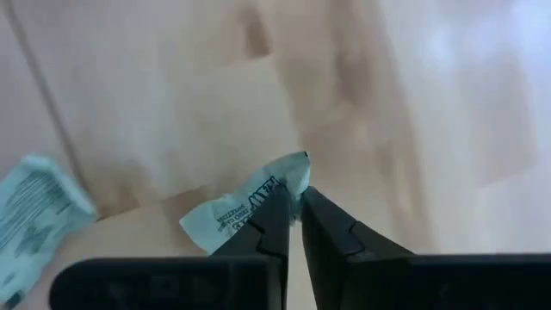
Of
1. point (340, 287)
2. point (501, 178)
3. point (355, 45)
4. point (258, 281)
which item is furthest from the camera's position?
point (501, 178)

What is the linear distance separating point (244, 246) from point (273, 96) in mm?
73

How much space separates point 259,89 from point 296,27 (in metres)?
0.032

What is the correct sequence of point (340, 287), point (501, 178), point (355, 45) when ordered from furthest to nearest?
point (501, 178) > point (355, 45) > point (340, 287)

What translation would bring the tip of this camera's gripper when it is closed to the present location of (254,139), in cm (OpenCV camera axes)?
(-1.9, -2.5, 1.0)

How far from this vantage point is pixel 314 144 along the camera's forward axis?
125mm

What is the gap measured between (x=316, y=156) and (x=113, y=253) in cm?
9.2

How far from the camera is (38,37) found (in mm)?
99

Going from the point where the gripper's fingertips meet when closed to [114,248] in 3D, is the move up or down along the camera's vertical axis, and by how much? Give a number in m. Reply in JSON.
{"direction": "down", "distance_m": 0.018}

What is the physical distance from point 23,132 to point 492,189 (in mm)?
215

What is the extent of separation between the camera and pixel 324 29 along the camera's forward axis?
0.123m

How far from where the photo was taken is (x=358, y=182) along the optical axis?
0.432 ft

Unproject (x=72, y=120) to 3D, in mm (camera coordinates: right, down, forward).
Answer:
(-74, -12, 103)

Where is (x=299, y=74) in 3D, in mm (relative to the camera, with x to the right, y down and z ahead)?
(11, -34, 121)

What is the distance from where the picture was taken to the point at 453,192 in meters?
0.144

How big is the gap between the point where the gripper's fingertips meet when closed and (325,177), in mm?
24

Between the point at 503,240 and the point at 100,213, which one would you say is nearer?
the point at 100,213

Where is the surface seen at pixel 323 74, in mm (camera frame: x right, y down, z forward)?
(22, -35, 124)

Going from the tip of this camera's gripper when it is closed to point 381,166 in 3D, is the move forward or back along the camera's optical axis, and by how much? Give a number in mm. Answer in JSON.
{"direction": "forward", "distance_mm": 25}

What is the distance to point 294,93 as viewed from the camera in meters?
0.122

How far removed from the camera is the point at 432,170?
5.53 inches

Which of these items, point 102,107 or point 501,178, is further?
point 501,178

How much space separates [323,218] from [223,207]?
0.047m

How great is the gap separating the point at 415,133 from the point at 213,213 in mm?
102

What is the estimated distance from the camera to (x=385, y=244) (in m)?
0.064

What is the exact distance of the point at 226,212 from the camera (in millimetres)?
110

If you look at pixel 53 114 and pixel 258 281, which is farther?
pixel 53 114
